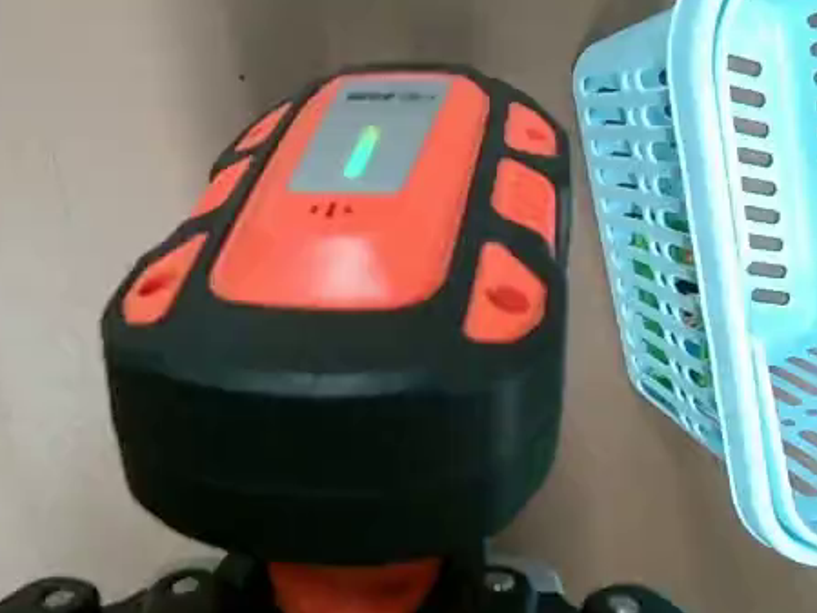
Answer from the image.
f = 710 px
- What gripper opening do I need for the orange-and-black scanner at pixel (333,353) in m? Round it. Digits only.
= 0.06
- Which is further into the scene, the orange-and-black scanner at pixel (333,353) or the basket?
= basket
